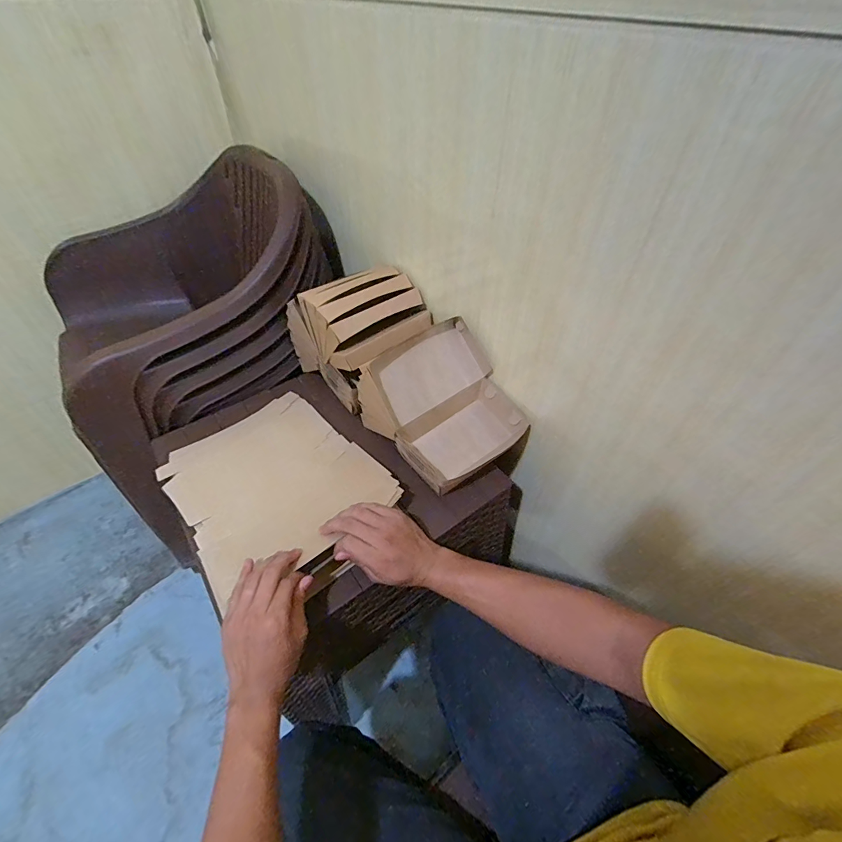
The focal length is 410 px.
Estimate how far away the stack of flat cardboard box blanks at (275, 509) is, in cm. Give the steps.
Edges: (213, 596), (399, 482)
Physical size ≈ 33.5 cm
Apparent size = √((399 − 213)² + (596 − 482)²) = 218 px
Depth = focal length × physical size / apparent size = 410 × 33.5 / 218 = 63.0 cm
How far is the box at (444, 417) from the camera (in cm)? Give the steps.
Edges: (395, 347), (479, 471)
Physical size ≈ 23.4 cm
Apparent size = √((479 − 395)² + (471 − 347)²) = 150 px
Depth = focal length × physical size / apparent size = 410 × 23.4 / 150 = 64.0 cm
